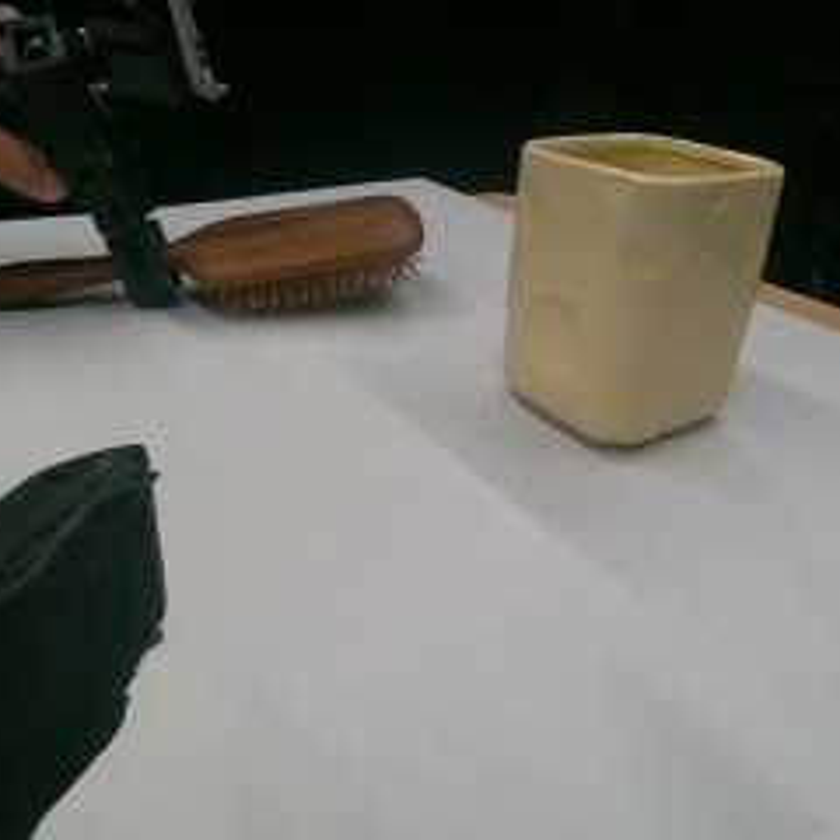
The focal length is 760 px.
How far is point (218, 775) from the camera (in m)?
0.18
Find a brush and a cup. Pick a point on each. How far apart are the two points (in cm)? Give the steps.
Brush: at (323, 253), depth ~ 40.0 cm
Cup: at (645, 215), depth ~ 25.9 cm
Difference in the image plane ~ 13.6 cm
Depth difference = 40.0 - 25.9 = 14.1 cm
Straight-line distance = sqrt(difference in the image plane**2 + depth difference**2) = sqrt(13.6**2 + 14.1**2) = 19.6 cm
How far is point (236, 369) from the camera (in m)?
0.36
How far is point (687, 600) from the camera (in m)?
0.24
